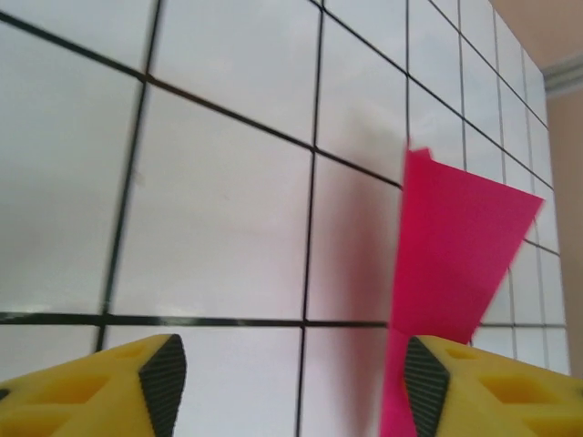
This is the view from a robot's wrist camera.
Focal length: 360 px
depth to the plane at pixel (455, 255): 19 centimeters
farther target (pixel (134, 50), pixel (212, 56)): pixel (212, 56)
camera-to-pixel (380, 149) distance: 26 centimeters
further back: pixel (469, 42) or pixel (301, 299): pixel (469, 42)
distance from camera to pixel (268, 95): 20 centimeters
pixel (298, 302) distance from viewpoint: 19 centimeters
